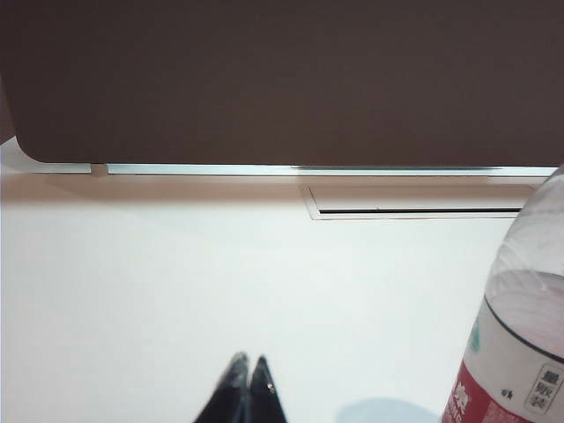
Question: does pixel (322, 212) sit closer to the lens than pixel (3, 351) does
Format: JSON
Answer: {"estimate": false}

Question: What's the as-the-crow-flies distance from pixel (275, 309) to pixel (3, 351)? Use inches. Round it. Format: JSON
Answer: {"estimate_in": 9}

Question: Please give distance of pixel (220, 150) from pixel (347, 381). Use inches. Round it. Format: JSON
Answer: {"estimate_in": 17}

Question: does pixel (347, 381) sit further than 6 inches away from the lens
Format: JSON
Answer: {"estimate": true}

